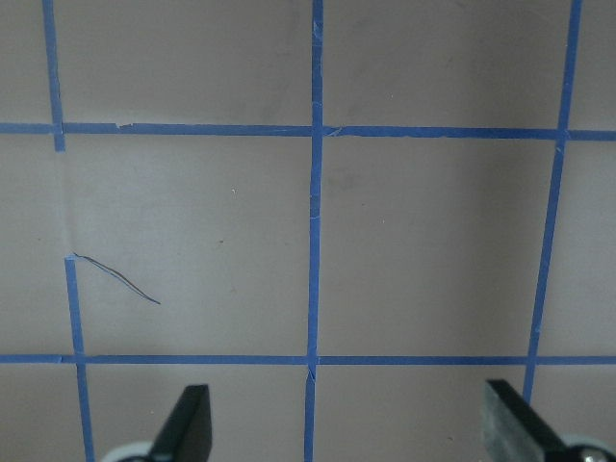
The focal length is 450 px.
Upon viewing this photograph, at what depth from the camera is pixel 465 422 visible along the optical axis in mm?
501

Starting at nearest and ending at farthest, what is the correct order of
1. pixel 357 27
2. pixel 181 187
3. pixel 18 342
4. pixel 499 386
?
pixel 499 386 → pixel 357 27 → pixel 181 187 → pixel 18 342

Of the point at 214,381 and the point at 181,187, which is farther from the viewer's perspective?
the point at 214,381

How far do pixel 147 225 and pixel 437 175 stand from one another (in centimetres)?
29.2

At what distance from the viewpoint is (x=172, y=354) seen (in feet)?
1.565

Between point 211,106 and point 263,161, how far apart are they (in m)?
0.070

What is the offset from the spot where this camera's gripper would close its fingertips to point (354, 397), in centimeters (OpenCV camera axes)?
(3.7, 12.6, 33.2)

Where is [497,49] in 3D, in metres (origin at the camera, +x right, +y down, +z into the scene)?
(0.175, -0.169, 0.417)

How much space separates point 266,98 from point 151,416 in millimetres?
362

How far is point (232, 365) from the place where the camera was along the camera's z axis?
481mm

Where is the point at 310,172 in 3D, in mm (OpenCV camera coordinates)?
(0, -57, 438)

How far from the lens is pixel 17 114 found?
1.380ft

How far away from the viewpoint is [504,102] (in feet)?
1.403

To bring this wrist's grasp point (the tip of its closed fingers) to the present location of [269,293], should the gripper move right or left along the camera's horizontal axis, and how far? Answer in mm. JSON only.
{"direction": "left", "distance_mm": 54}

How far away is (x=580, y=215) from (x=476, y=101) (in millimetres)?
160

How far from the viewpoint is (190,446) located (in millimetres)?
120

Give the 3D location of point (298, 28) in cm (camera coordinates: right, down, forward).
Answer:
(-1.0, -18.5, 40.9)

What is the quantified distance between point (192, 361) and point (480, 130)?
379 millimetres

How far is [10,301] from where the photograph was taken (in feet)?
1.512

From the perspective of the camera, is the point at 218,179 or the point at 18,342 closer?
the point at 218,179

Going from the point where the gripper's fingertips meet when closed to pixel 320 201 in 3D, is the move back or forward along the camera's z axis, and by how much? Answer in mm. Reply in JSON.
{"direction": "forward", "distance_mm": 285}

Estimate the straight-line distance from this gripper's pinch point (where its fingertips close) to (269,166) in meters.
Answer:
0.306

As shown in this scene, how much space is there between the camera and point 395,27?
411mm

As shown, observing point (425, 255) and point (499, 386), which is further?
point (425, 255)

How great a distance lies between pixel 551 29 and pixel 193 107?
1.122 feet

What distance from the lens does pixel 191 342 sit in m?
0.475

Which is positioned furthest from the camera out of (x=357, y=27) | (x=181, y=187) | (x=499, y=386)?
(x=181, y=187)
